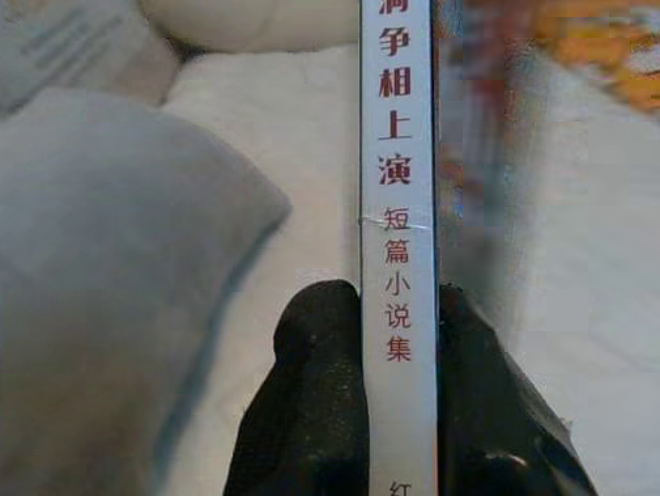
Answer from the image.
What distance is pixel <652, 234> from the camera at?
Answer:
0.511 meters from the camera.
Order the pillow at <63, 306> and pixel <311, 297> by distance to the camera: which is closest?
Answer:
It looks like pixel <311, 297> is nearer.
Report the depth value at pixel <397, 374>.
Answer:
I'd estimate 0.069 meters.
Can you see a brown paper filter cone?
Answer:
Nope
